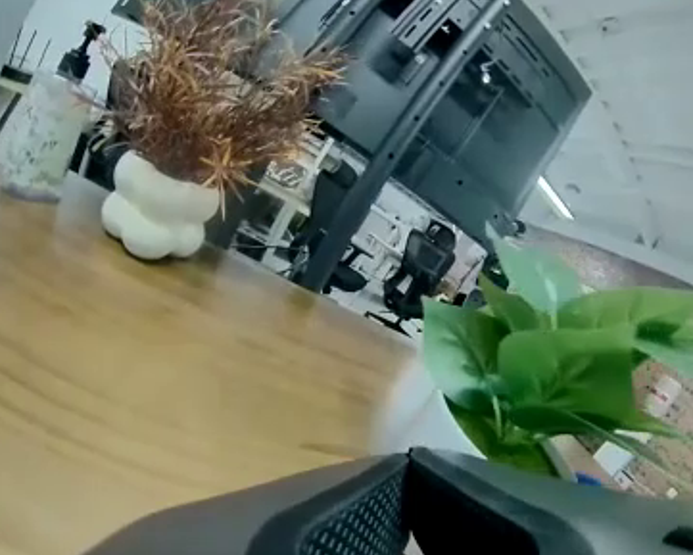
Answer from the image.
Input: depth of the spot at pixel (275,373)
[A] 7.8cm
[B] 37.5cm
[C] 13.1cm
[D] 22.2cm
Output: [D]
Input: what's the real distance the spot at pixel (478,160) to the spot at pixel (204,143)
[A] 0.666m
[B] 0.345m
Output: [A]
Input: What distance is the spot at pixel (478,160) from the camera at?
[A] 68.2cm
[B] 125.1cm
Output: [A]
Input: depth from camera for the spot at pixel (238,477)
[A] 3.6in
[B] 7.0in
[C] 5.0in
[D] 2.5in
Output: [C]
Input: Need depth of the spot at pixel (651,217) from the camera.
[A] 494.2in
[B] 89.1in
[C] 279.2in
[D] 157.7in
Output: [B]
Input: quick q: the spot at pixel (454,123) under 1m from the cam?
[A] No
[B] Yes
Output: [B]
